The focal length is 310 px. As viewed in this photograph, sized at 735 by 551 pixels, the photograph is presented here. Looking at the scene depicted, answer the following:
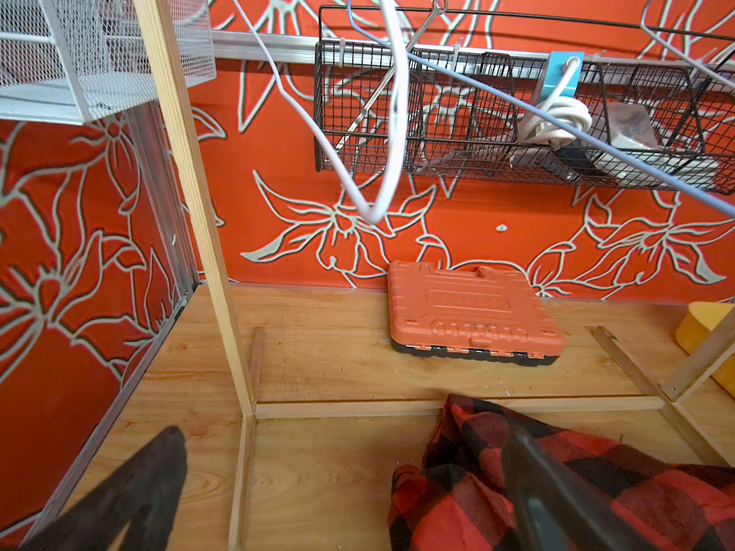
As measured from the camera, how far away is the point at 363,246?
0.618m

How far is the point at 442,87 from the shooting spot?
1.542 feet

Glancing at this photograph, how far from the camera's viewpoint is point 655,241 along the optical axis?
2.151 feet

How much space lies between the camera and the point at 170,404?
40.5cm

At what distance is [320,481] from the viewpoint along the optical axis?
35.9 centimetres

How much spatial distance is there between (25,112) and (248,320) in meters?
0.402

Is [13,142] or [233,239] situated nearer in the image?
[13,142]

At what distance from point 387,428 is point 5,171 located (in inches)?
19.50

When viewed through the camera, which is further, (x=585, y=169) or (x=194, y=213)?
(x=585, y=169)

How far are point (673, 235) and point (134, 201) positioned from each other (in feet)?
3.242

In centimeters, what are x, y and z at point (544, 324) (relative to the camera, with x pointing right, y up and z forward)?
(28.2, -7.3, 52.2)

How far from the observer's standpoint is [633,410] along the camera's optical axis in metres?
0.484

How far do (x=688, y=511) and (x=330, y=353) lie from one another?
1.284 ft

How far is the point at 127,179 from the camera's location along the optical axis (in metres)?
0.441

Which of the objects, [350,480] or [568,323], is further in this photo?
[568,323]

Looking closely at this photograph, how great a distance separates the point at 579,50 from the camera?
1.504 ft

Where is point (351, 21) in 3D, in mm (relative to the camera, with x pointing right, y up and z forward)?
(-23, 327, 414)
